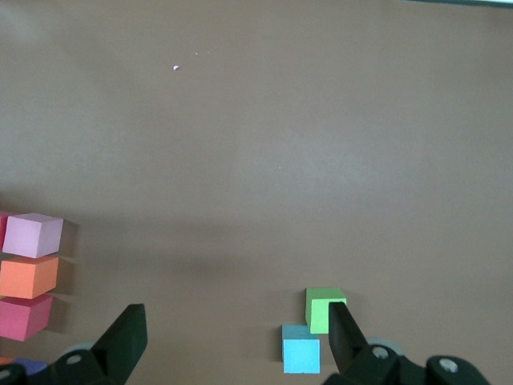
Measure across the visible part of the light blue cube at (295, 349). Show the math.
Actual size: about 6.2 cm
Edges: (282, 349), (319, 349)
Size in pixels = 319 - 282 = 37 px
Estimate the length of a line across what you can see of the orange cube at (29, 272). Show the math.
Actual size: about 6.9 cm
Edges: (29, 257), (29, 298)
Size in pixels = 298 - 257 = 41 px
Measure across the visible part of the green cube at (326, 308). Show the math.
Actual size: about 7.7 cm
Edges: (326, 287), (326, 333)
Size in pixels = 333 - 287 = 46 px
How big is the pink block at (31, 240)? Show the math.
Actual size: about 7.9 cm
Edges: (29, 257), (36, 213)
Size in pixels = sqrt((36 - 29)^2 + (257 - 213)^2) = 45 px
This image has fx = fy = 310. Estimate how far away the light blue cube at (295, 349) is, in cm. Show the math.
Distance from the camera = focal length * actual size / size in pixels = 310 * 6.2 / 37 = 51.9 cm
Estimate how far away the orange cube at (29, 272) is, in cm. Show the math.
Distance from the camera = focal length * actual size / size in pixels = 310 * 6.9 / 41 = 52.2 cm
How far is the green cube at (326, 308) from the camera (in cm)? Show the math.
Distance from the camera = focal length * actual size / size in pixels = 310 * 7.7 / 46 = 51.9 cm
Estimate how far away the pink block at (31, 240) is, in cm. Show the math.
Distance from the camera = focal length * actual size / size in pixels = 310 * 7.9 / 45 = 54.4 cm
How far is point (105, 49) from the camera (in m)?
0.575
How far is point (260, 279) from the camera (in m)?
0.578
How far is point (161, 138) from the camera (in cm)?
57.6
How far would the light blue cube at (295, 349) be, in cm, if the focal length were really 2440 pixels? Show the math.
Distance from the camera = focal length * actual size / size in pixels = 2440 * 6.2 / 37 = 408.9 cm
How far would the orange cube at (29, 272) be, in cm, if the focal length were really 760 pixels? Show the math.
Distance from the camera = focal length * actual size / size in pixels = 760 * 6.9 / 41 = 127.9 cm
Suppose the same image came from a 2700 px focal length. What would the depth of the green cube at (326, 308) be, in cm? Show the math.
Distance from the camera = focal length * actual size / size in pixels = 2700 * 7.7 / 46 = 452.0 cm
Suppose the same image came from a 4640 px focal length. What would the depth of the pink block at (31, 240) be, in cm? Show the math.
Distance from the camera = focal length * actual size / size in pixels = 4640 * 7.9 / 45 = 814.6 cm
